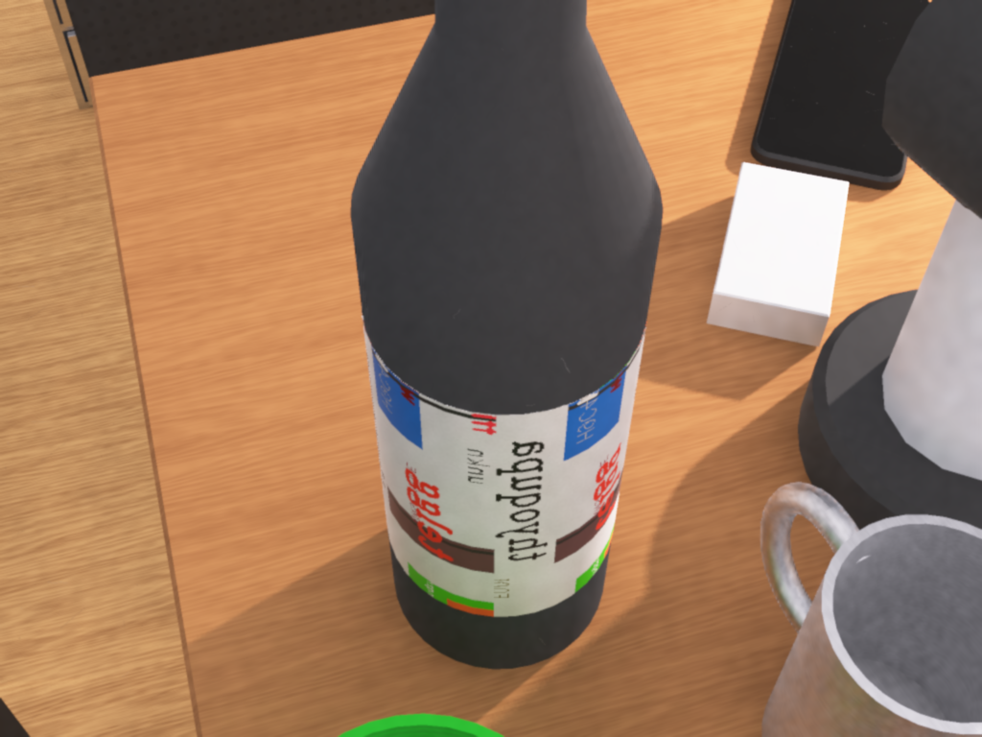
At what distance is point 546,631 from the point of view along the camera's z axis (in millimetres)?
414

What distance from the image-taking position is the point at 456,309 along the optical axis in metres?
0.28

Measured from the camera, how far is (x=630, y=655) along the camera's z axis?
17.03 inches

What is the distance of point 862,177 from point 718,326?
0.363 feet

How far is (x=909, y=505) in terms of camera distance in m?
0.43

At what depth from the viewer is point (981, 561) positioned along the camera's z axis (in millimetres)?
361

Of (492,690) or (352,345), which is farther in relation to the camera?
(352,345)

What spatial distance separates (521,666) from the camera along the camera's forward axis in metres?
0.43

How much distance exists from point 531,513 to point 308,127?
1.010ft

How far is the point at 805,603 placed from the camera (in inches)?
16.35

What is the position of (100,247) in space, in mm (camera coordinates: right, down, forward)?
(-565, -175, 1812)

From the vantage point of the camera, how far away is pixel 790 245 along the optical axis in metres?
0.52

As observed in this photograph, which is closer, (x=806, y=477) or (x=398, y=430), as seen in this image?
(x=398, y=430)

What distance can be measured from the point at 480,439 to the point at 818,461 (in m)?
0.19

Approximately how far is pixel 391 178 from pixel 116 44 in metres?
0.53

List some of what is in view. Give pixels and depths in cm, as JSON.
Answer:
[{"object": "box", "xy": [780, 254], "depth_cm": 51.9}]

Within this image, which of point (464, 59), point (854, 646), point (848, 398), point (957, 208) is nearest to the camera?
point (464, 59)

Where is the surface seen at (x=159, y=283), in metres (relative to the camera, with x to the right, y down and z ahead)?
(-0.142, -0.036, 0.535)
